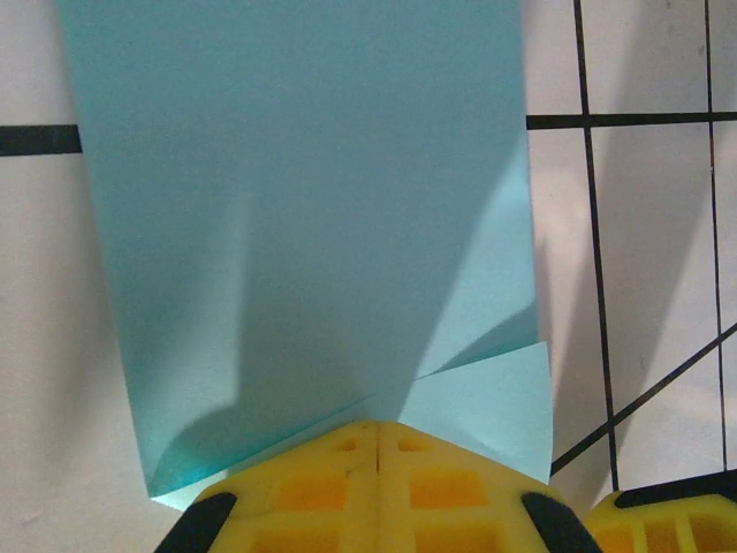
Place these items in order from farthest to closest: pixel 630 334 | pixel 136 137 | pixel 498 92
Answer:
1. pixel 630 334
2. pixel 498 92
3. pixel 136 137

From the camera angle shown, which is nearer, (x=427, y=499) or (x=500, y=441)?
(x=427, y=499)

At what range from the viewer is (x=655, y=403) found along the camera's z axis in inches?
6.82

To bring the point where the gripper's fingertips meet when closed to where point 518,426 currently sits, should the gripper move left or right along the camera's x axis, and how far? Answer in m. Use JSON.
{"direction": "right", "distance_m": 0.040}

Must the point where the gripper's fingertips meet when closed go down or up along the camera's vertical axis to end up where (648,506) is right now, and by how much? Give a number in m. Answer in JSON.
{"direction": "down", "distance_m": 0.028}

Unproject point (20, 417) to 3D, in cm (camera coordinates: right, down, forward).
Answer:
(-4.7, 1.9, 6.2)

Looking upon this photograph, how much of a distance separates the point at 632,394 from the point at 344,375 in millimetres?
125

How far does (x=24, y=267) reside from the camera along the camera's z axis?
6.1 centimetres

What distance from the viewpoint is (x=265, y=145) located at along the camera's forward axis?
0.264 ft

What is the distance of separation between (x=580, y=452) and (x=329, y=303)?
10.5 cm

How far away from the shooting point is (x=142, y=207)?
0.228 feet

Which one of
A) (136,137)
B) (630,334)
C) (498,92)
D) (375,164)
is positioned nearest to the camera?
(136,137)

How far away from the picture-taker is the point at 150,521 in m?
0.072

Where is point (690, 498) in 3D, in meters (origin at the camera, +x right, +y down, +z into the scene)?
(0.085, 0.057, 0.118)

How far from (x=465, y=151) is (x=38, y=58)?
84mm

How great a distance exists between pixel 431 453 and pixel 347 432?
0.055 feet

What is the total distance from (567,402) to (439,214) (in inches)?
3.01

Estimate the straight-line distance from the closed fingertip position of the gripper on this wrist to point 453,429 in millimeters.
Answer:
25

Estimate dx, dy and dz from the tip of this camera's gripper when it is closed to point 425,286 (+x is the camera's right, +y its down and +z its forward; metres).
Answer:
(0.012, -0.033, 0.010)

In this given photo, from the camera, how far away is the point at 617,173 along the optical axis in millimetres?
151

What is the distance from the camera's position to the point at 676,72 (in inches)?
6.84

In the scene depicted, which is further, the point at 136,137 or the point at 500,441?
the point at 500,441

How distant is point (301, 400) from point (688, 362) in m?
0.181

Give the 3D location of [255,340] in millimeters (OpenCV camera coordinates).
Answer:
(-20, 11, 81)

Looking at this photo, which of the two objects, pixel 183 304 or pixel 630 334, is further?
pixel 630 334

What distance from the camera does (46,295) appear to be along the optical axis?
0.207 ft

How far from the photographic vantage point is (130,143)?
6.8 cm
